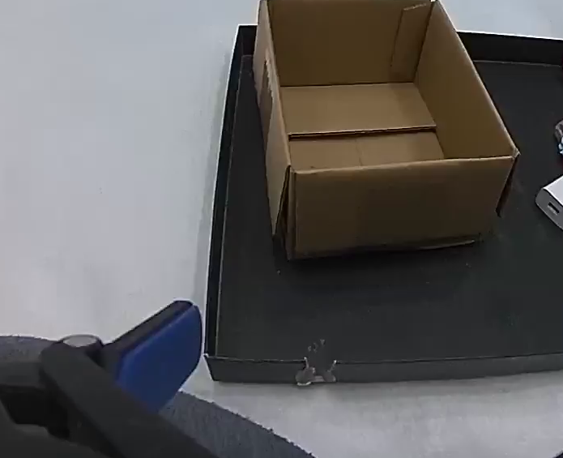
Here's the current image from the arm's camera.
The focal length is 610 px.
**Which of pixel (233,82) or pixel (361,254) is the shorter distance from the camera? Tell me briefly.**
Pixel (361,254), I think.

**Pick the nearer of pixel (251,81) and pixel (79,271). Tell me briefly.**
Pretty sure it's pixel (79,271).

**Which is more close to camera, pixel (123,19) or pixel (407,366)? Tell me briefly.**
Going with pixel (407,366).

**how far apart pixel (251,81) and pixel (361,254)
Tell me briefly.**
Estimated: 197 millimeters.

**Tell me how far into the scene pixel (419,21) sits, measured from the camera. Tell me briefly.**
I'd say 474 millimeters.

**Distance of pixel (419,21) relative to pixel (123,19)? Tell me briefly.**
It comes to 310 millimeters.

